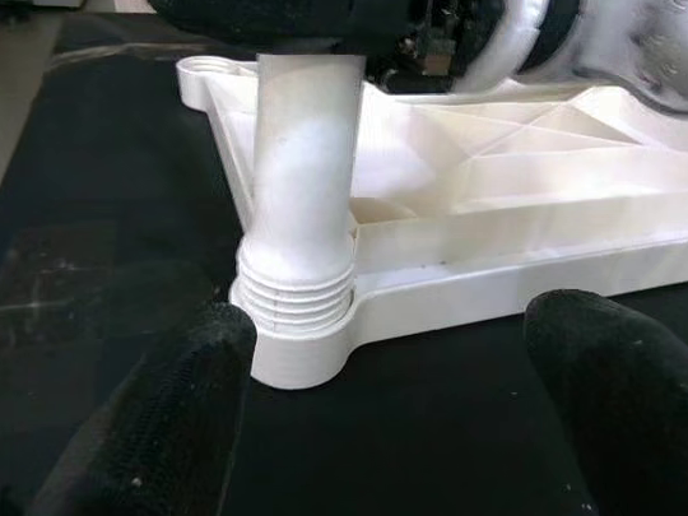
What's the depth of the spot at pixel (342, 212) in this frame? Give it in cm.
20.8cm
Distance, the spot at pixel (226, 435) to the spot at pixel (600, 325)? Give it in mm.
60mm
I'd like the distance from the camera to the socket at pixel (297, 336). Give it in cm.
22.2cm
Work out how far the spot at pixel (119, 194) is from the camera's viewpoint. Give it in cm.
35.6cm
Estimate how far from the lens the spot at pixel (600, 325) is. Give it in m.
0.080m
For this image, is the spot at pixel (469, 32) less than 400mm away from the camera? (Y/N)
Y
